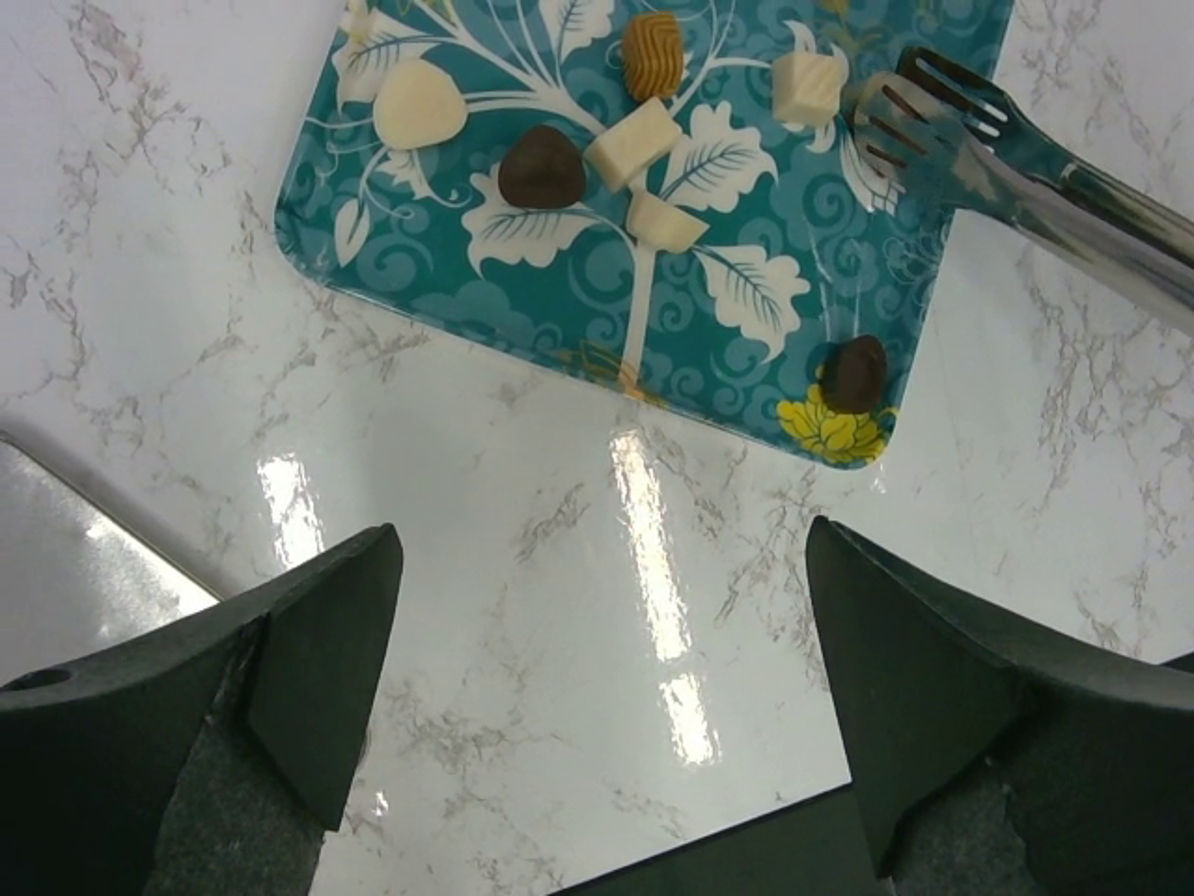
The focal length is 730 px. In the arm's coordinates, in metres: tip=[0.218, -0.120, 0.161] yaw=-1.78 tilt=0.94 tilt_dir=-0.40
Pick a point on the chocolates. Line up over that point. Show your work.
Chocolates: at (541, 168)
Spot straight below the gripper: (510, 511)
Offset right in the picture ≈ 0.008 m
Offset up in the picture ≈ 0.128 m
Picture right, in the arm's axes = (cos(yaw), sin(yaw)) = (cos(-1.78), sin(-1.78)) = (-0.208, -0.978)
Picture up, in the arm's axes = (-sin(yaw), cos(yaw)) = (0.978, -0.208)
Move = offset right × picture right + offset up × picture up = 0.008 × (-0.208, -0.978) + 0.128 × (0.978, -0.208) = (0.124, -0.034) m
Target = tip + move = (0.218, -0.120) + (0.124, -0.034) = (0.342, -0.154) m
Length of the move = √(0.124² + (-0.034)²) = 0.129 m
Lined up already (within 0.02 m)? 0.129 ≥ 0.02, so no
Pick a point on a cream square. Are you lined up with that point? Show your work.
Cream square: at (805, 84)
Spot straight below the gripper: (510, 511)
Offset right in the picture ≈ 0.121 m
Offset up in the picture ≈ 0.180 m
Picture right, in the arm's axes = (cos(yaw), sin(yaw)) = (cos(-1.78), sin(-1.78)) = (-0.208, -0.978)
Picture up, in the arm's axes = (-sin(yaw), cos(yaw)) = (0.978, -0.208)
Move = offset right × picture right + offset up × picture up = 0.121 × (-0.208, -0.978) + 0.180 × (0.978, -0.208) = (0.151, -0.156) m
Target = tip + move = (0.218, -0.120) + (0.151, -0.156) = (0.369, -0.276) m
Length of the move = √(0.151² + (-0.156)²) = 0.217 m
Lined up (within 0.02 m)? 0.217 ≥ 0.02, so no
